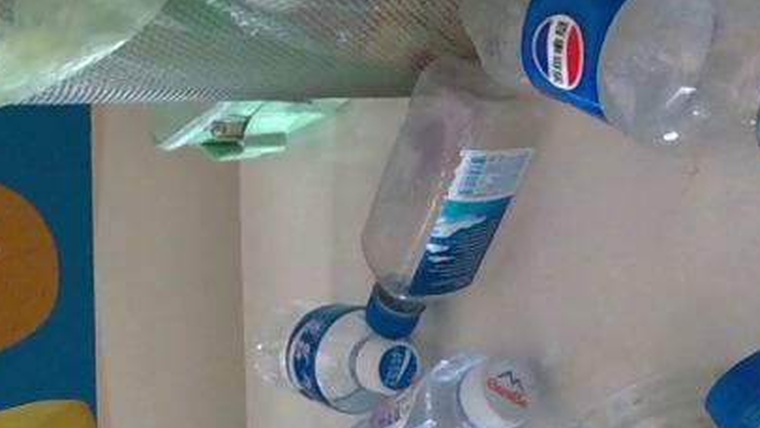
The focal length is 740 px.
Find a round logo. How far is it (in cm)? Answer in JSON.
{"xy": [558, 45], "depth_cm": 25.8}
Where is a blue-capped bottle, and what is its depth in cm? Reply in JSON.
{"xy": [674, 59], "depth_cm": 22.2}
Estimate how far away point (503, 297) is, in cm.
37.7
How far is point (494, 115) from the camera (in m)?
0.32
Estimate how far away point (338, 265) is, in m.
0.55
